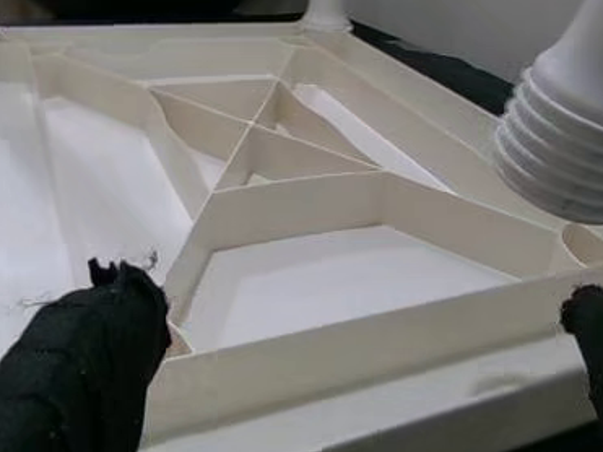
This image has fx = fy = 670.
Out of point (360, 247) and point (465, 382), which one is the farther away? point (360, 247)
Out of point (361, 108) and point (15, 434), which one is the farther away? point (361, 108)
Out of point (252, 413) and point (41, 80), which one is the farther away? point (41, 80)
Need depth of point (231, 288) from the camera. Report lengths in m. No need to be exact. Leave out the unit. 0.27
